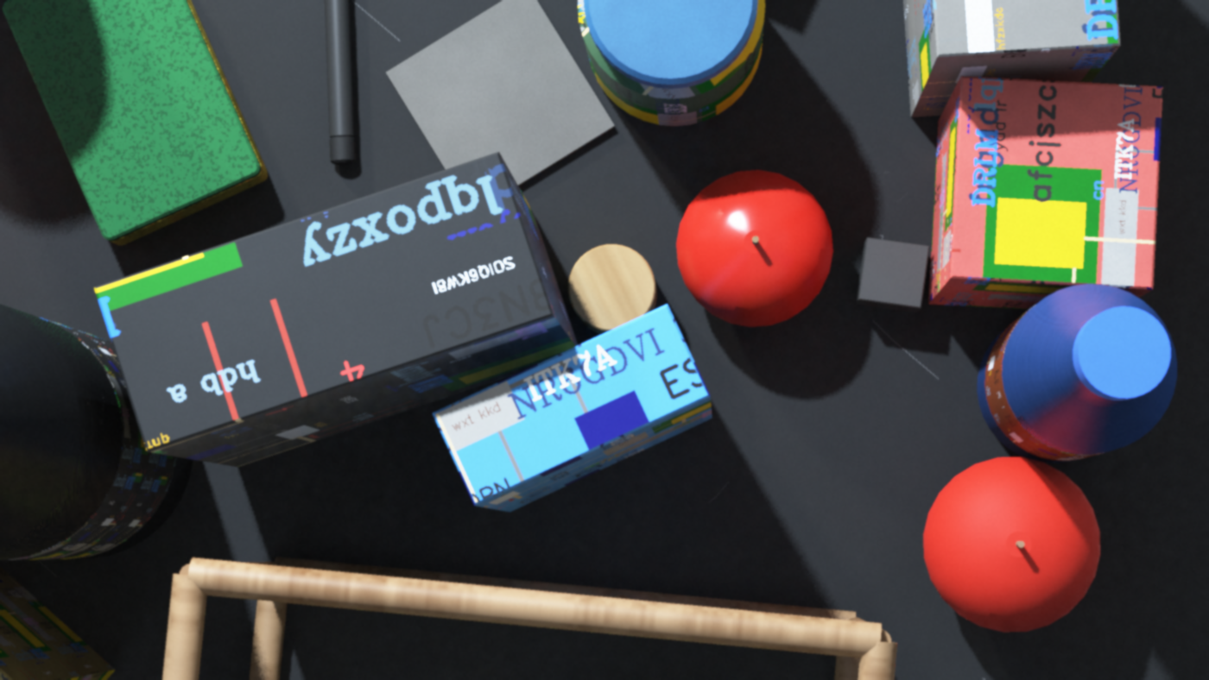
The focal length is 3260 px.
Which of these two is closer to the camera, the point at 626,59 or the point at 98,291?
the point at 98,291

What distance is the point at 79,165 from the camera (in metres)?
1.287

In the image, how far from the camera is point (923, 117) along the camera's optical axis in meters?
1.302

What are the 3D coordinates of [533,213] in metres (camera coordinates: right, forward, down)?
(-0.028, 1.293, -0.050)

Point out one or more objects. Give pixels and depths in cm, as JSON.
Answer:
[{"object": "sponge", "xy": [137, 108], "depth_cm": 128.8}, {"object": "cylinder", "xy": [611, 287], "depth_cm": 127.0}]

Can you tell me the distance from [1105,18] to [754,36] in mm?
143

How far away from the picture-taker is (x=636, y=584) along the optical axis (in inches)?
50.96

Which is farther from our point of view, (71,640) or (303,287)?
(71,640)

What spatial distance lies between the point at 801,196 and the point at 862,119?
0.201 feet

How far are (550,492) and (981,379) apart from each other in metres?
0.175

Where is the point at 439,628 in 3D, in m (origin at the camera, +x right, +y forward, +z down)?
(-0.065, 1.296, 0.115)

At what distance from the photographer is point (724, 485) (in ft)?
4.251

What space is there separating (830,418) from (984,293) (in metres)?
0.096

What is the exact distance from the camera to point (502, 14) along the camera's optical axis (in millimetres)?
1307

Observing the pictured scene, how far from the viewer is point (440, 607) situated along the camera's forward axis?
1.078 meters

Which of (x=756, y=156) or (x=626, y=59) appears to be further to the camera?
(x=756, y=156)

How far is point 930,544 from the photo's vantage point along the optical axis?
4.099ft

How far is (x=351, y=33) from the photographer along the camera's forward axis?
4.290ft
